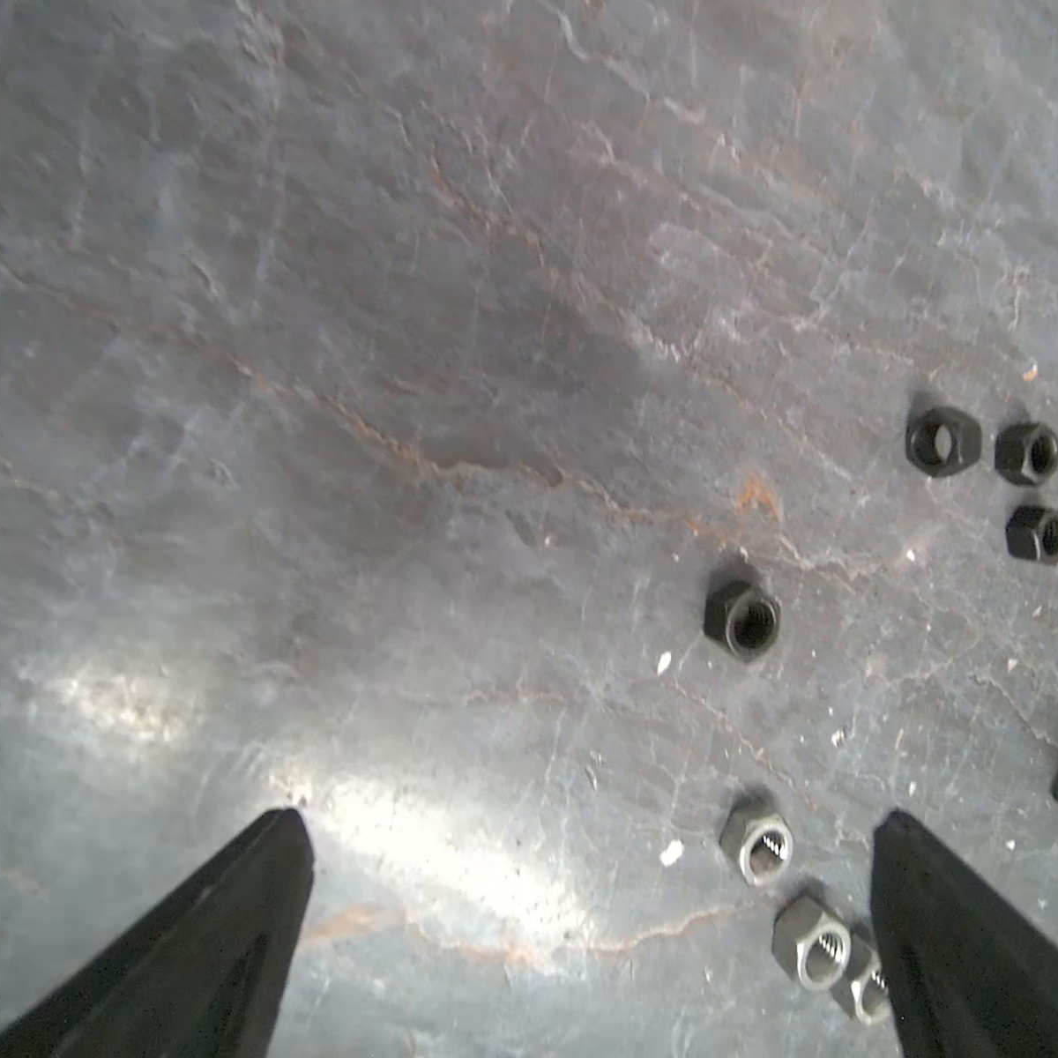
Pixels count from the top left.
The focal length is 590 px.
In the real scene, the outer silver nut at (810, 938) and the black nut at (945, 435) are separated by 0.171 meters, point to point.
The outer silver nut at (810, 938) is approximately 0.029 meters in width.
